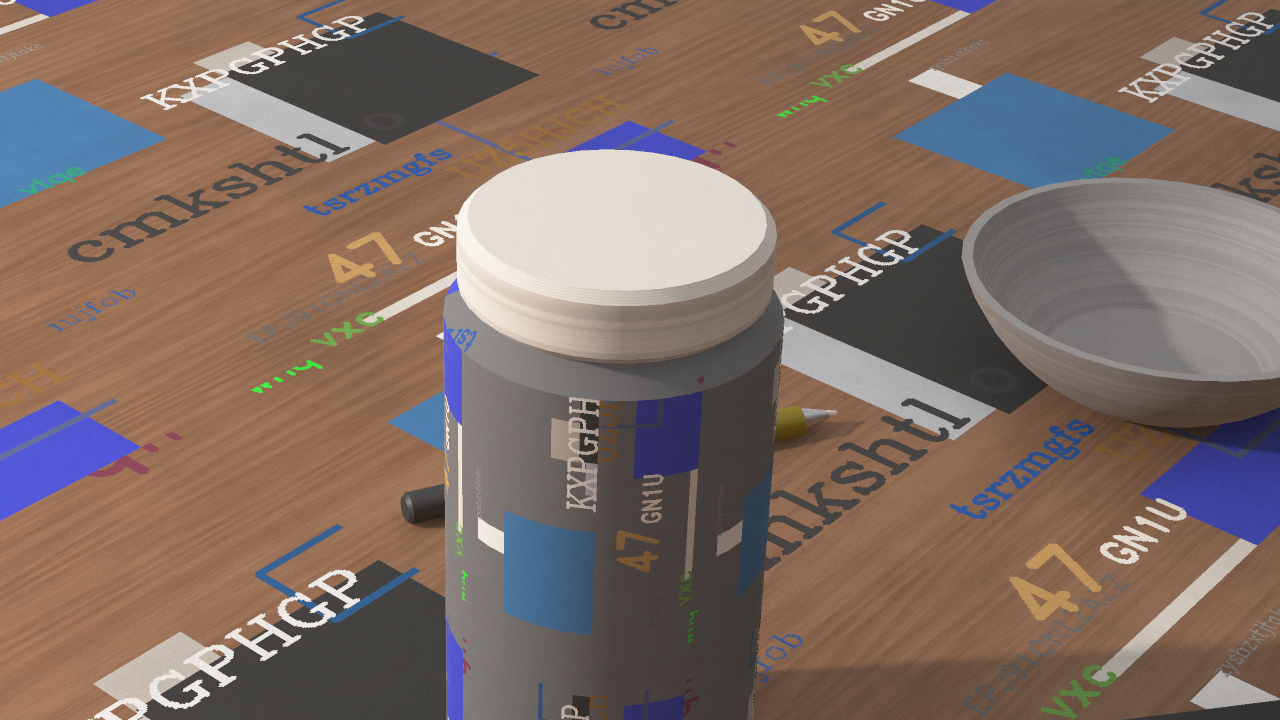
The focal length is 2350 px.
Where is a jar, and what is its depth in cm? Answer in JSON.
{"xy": [608, 441], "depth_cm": 42.1}
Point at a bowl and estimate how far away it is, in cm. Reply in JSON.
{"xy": [1137, 296], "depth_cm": 68.1}
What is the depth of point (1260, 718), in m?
0.517
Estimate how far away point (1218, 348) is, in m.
0.662
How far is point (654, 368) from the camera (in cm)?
41.9
